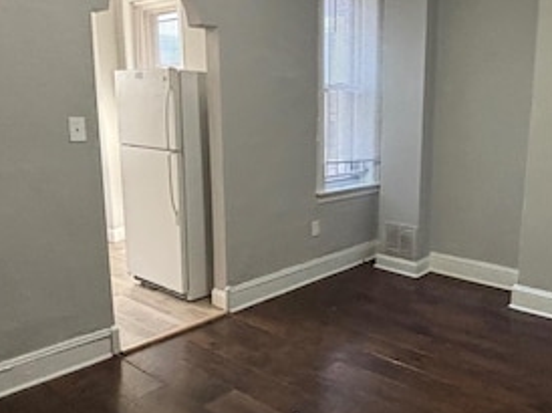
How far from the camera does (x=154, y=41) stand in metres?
5.19

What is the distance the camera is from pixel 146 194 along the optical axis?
386 cm

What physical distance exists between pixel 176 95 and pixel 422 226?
2.13 metres

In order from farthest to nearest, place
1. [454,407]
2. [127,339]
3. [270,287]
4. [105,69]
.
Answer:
[105,69]
[270,287]
[127,339]
[454,407]

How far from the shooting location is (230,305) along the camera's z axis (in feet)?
11.8

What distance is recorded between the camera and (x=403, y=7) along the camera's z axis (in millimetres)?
4017

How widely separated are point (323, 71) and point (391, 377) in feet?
7.63

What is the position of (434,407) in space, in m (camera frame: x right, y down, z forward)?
(0.75, 0.94, 2.37)

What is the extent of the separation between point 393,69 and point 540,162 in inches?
57.8

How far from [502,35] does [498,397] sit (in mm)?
2571

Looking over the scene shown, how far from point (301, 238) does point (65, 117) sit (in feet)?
6.00

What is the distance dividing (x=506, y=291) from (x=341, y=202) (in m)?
1.46

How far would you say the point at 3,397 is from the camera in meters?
2.71

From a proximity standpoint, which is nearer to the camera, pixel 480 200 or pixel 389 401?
pixel 389 401

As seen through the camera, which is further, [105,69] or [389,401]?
[105,69]

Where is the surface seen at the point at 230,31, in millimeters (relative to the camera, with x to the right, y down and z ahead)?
(-231, -1069, 3348)

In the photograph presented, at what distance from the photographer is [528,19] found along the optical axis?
3.48 meters

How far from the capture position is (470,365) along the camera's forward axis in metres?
2.72

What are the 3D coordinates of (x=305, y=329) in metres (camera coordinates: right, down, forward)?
(0.22, 0.76, 3.29)

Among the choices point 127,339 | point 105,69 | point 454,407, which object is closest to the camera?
point 454,407

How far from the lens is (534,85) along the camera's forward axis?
3169 mm

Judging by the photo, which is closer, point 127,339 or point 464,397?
point 464,397

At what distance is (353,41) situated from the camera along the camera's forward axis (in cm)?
425
